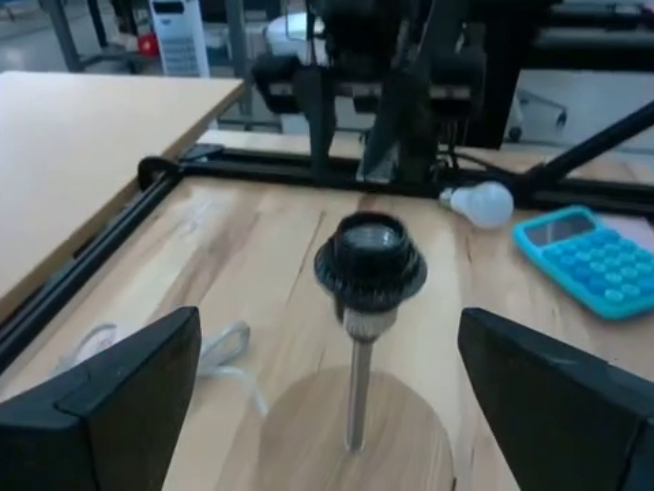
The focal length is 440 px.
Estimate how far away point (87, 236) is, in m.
0.62
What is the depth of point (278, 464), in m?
0.31
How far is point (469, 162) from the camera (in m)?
0.70
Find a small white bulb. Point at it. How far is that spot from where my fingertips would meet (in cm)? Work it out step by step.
Where the fingertips would meet: at (332, 326), depth ≈ 11.0 cm
Small white bulb: at (478, 203), depth ≈ 56.2 cm
Ahead = object depth - fingertip depth = 56.2 - 11.0 = 45.2 cm
Right of the fingertips ≈ 23.0 cm
Down from the fingertips ≈ -7.7 cm
Distance = sqrt(ahead^2 + right^2 + down^2) = sqrt(45.2^2 + 23.0^2 + (-7.7)^2) = 51.3 cm
